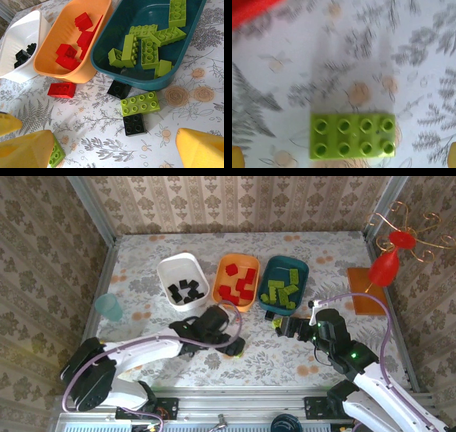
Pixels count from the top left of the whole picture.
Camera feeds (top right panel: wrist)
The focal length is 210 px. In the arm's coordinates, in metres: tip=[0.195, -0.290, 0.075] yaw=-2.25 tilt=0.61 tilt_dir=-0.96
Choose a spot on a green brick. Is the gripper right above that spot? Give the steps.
Green brick: pixel (352, 135)
Where the gripper would land: (330, 138)
Gap right in the picture: about 0.016 m
Gap up in the picture: about 0.001 m
Picture right, in the arm's axes = (cos(yaw), sin(yaw)) = (cos(-2.25), sin(-2.25)) = (-0.628, -0.778)
Picture up, in the arm's axes = (-sin(yaw), cos(yaw)) = (0.778, -0.628)
Move = gap right * picture right + gap up * picture up = 0.016 * (-0.628, -0.778) + 0.001 * (0.778, -0.628) = (-0.009, -0.013) m
Goal = tip + move = (0.195, -0.290) + (-0.009, -0.013) = (0.186, -0.303) m
Length of the move = sqrt((-0.009)^2 + (-0.013)^2) = 0.016 m
Lined up (within 0.02 m)? 0.016 < 0.02, so yes
